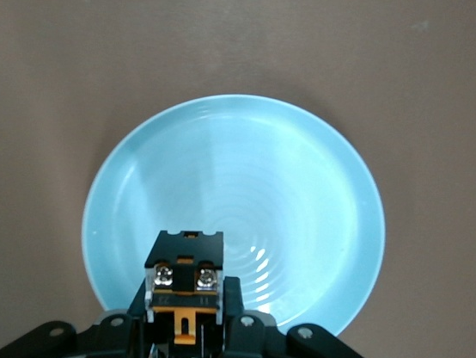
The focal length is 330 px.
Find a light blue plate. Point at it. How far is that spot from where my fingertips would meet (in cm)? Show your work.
Where the fingertips would meet: pixel (190, 308), depth: about 16.4 cm
Light blue plate: pixel (247, 167), depth: about 21.1 cm
Forward = object depth - fingertip depth = 21.1 - 16.4 = 4.7 cm
Right of the fingertips: about 3.3 cm
Down from the fingertips: about -7.1 cm
Straight-line distance = sqrt(forward^2 + right^2 + down^2) = sqrt(4.7^2 + 3.3^2 + (-7.1)^2) = 9.1 cm
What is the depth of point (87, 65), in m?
0.204
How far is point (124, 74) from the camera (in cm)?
20.5
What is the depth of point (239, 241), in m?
0.222
